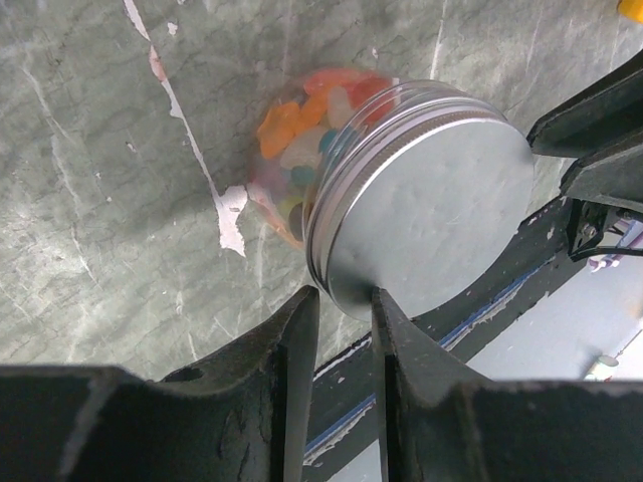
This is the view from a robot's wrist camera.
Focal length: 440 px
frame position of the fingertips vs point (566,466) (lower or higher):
higher
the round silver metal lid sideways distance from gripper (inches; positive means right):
+1.0
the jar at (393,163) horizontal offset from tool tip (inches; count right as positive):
+0.6
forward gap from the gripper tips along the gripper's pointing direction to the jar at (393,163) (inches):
0.4
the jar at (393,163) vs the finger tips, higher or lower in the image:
higher
